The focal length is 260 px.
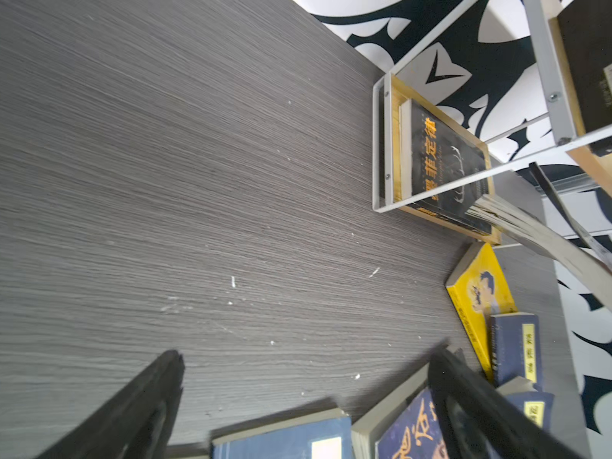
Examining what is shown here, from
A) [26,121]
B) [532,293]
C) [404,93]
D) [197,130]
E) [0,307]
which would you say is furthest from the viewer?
[532,293]

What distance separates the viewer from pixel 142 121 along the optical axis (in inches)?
8.88

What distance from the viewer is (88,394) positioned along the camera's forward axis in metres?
0.179

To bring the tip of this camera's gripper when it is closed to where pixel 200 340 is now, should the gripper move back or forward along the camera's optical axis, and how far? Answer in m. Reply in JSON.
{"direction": "forward", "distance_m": 0.124}

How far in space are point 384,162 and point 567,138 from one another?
21.1cm

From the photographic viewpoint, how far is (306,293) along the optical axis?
28.1 cm

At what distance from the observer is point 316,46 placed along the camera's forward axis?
0.364 m

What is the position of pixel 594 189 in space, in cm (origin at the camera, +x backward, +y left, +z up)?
(-71.3, -80.2, 10.4)

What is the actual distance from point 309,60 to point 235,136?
0.171 meters

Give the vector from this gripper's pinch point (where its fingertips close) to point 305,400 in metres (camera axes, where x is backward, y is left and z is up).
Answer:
(-0.163, -0.001, -0.110)

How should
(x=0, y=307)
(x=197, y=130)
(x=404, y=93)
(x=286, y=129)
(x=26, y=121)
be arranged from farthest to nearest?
(x=404, y=93) > (x=286, y=129) > (x=197, y=130) > (x=26, y=121) > (x=0, y=307)

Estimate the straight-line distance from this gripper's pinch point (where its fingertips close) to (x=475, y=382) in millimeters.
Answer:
55

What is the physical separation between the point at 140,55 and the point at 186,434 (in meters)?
0.309

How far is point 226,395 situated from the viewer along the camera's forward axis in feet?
0.734

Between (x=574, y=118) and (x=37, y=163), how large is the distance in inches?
15.84

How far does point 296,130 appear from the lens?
0.315 meters

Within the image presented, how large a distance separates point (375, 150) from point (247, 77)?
20.2 centimetres

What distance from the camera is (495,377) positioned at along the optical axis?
0.411 metres

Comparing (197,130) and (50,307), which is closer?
(50,307)

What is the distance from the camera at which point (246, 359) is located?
23.7 centimetres

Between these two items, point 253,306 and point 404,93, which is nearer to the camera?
point 253,306

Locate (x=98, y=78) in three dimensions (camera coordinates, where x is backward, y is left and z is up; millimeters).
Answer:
(-213, 177, 120)

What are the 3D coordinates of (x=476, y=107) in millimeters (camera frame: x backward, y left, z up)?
(-544, -365, 245)

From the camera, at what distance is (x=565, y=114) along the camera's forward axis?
19.1 cm

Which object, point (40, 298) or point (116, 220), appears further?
point (116, 220)

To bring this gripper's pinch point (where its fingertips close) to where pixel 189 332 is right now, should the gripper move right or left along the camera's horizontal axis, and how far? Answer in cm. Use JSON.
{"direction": "left", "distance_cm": 9.6}

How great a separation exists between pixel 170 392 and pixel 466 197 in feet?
1.455
